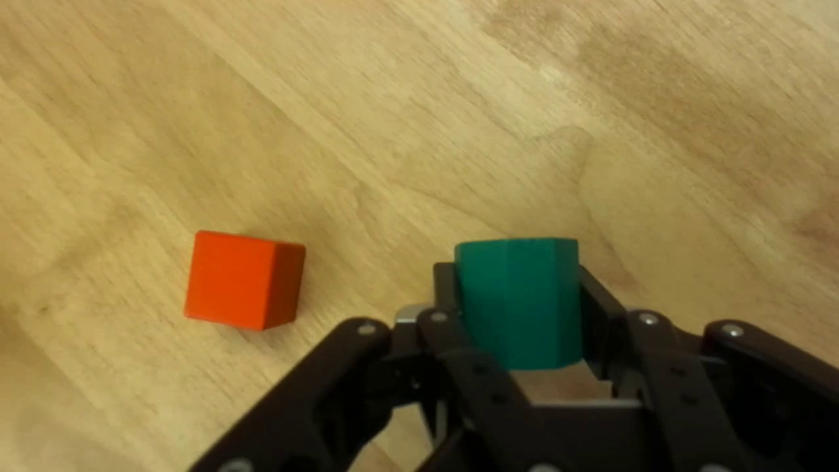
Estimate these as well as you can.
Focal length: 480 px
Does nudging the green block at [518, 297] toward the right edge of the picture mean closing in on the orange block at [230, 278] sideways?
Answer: No
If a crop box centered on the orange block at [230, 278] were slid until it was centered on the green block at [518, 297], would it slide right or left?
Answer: Right
